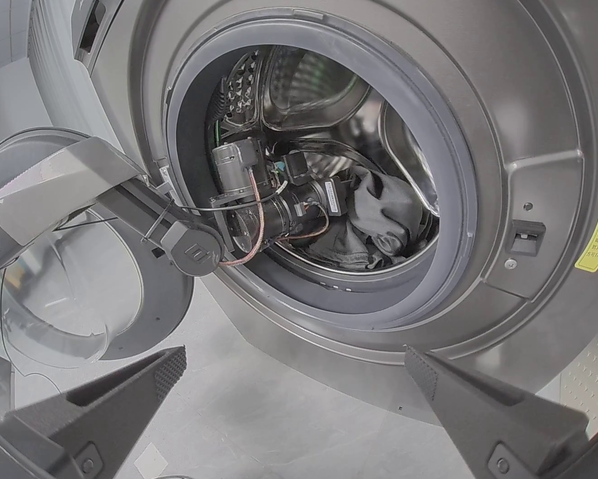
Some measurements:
Tell me how far it is between pixel (129,326) and pixel (274,148). Report lengths in millimeters. In the real scene, pixel (129,326) and pixel (274,148) are separated by 481 millimeters, point to point.
Where along the depth axis is pixel (274,148), counting from the camera? Report lengths in millimeters. The camera is separated from pixel (274,148) by 537 millimeters.
Could you check which is nearer to the camera, pixel (400,320) or pixel (129,326)? Between pixel (400,320) and pixel (129,326), the one more in the foreground is pixel (400,320).
Please report the distance between the lens and pixel (208,247). Report lengths in millimeters. In this image, the depth of pixel (208,247) is roughly 233 millimeters.
Can you tell me which is farther away, pixel (480,169) or pixel (275,212)? In this photo, of pixel (480,169) and pixel (275,212), the more distant one is pixel (275,212).
How far does the camera sit from pixel (327,428)? Report lengths in millimeters. Along the camera's viewing axis, pixel (327,428) is 421 millimeters out.
